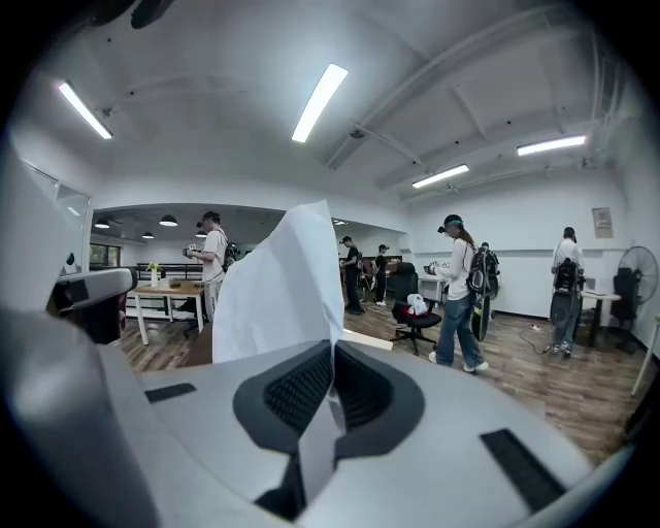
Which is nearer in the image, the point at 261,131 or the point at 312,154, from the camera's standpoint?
the point at 261,131

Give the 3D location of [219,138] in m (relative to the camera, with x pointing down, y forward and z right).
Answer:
(-2.491, 2.149, -2.275)

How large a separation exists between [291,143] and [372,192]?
2.35 meters

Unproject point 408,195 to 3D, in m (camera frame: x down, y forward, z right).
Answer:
(-2.029, 4.098, 2.192)

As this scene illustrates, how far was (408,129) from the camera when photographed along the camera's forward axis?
2.06m

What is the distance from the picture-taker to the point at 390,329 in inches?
95.34

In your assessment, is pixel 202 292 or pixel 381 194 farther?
pixel 381 194

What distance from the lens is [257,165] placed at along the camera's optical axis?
257.6cm

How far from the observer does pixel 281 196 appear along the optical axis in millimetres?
2833

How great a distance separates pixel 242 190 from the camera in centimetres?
248.6

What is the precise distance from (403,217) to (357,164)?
2.15m

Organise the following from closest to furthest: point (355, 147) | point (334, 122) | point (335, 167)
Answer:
1. point (334, 122)
2. point (355, 147)
3. point (335, 167)

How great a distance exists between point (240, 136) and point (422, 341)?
4898mm

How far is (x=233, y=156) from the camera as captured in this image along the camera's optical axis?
7.672 feet

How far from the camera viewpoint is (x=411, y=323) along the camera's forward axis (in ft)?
5.56

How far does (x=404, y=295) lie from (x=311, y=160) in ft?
10.88

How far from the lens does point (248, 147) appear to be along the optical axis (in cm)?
244.9

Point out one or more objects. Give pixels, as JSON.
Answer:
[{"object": "paper", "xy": [285, 285]}]
